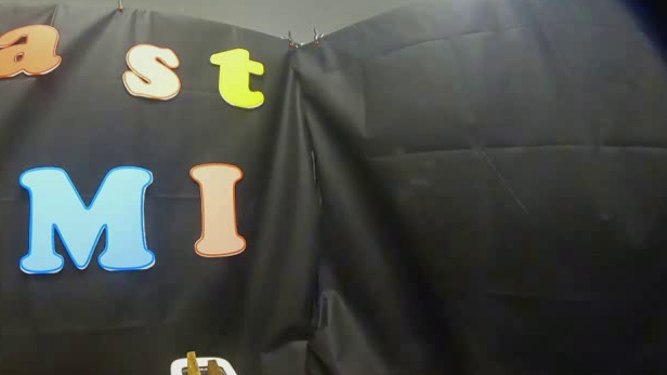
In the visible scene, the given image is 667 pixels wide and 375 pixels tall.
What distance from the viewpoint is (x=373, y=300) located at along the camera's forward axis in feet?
3.27

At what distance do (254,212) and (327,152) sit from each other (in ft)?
1.19

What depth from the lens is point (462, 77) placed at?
90.5 cm

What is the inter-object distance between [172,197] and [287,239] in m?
0.41

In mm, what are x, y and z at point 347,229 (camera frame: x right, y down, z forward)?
(46, 150, 1123)

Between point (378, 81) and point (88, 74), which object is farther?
point (378, 81)

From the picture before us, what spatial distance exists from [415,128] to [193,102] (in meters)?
0.69

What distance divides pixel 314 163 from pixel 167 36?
0.74 meters

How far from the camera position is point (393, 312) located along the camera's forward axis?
3.099 ft

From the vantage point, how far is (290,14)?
4.798 ft

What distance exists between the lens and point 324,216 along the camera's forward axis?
1211 mm

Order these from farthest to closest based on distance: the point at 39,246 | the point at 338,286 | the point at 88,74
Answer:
the point at 338,286, the point at 88,74, the point at 39,246

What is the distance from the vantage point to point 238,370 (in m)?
0.90

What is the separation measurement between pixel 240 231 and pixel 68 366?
0.69 m

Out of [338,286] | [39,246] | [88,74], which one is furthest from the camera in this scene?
[338,286]

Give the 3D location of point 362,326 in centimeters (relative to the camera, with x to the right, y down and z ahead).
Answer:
(11.4, 46.9, 99.9)

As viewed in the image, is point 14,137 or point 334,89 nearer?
point 14,137

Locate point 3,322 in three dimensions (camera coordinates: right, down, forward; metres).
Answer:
(-0.774, 0.357, 0.492)

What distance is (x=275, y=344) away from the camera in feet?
3.22

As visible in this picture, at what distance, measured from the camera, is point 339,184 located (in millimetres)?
1178

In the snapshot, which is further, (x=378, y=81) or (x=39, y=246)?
(x=378, y=81)

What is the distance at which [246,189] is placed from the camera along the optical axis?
109.2cm

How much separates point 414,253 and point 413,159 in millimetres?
295
